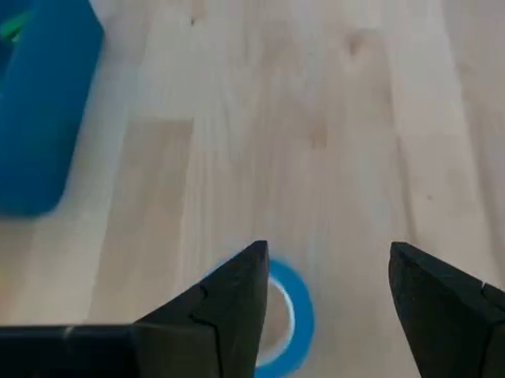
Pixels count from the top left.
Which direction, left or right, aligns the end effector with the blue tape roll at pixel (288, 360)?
Left, judging by the image.
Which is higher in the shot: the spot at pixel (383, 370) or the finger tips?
In the shot, the finger tips appear higher than the spot at pixel (383, 370).
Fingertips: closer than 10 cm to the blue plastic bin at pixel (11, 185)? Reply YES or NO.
NO
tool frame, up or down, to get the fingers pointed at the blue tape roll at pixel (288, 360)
It's down in the gripper's frame.
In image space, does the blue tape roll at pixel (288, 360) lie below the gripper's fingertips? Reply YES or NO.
YES.
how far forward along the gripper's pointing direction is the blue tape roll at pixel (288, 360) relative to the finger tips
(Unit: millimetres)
About 42 mm, forward only.
